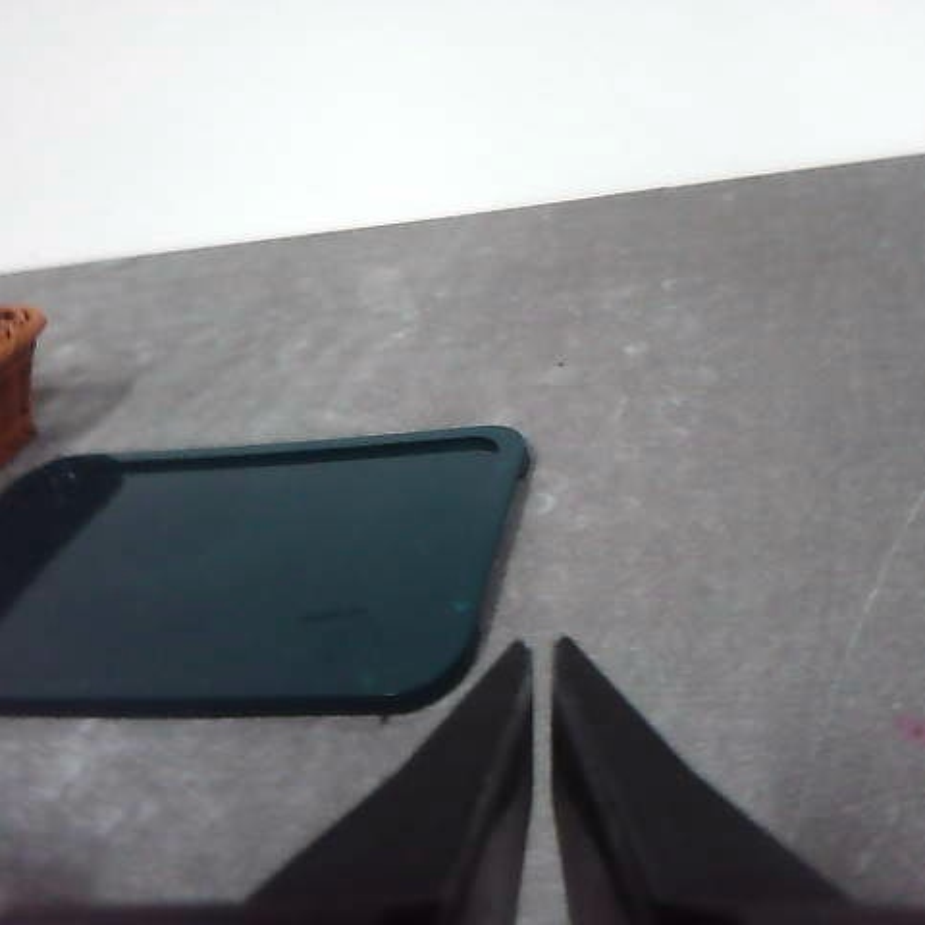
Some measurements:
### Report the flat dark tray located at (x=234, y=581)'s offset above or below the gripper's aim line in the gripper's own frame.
10.0 cm down.

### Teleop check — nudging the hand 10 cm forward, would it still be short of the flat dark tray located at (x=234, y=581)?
Yep.

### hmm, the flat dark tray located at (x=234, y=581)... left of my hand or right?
left

